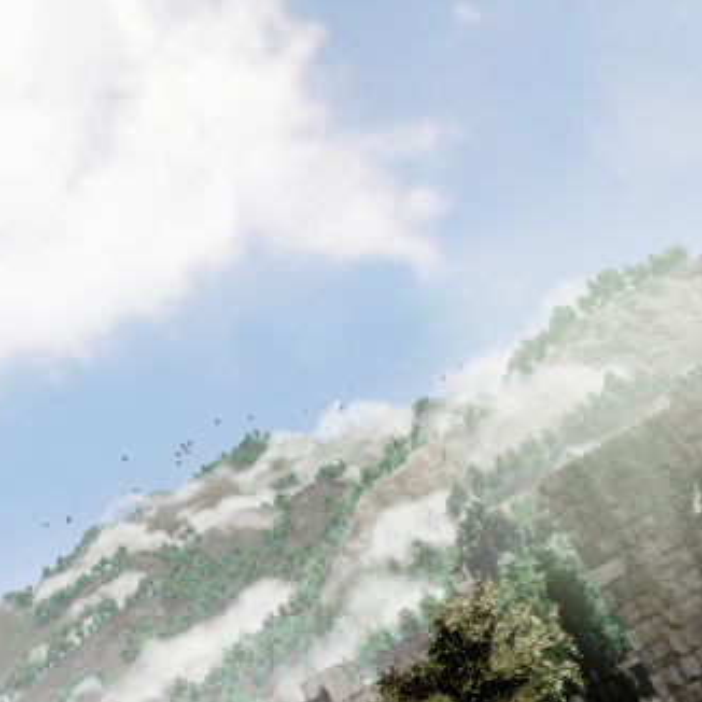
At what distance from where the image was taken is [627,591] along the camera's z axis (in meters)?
14.8

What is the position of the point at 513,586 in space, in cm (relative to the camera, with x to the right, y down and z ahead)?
(775, 1072, 3352)

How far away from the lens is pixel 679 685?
1406 centimetres

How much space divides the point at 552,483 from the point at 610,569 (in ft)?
6.67

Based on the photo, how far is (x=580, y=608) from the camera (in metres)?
31.5

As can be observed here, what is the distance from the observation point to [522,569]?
3380 centimetres

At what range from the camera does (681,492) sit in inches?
582

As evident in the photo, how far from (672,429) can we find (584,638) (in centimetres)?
2075

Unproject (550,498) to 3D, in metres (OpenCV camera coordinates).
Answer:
(4.52, 3.20, 15.74)

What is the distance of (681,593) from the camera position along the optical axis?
14421 mm

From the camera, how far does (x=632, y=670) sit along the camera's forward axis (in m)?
36.3

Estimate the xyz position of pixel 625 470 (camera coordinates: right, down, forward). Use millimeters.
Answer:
(6053, 2527, 15179)

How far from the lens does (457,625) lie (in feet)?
84.6

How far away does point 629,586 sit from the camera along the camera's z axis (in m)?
14.8
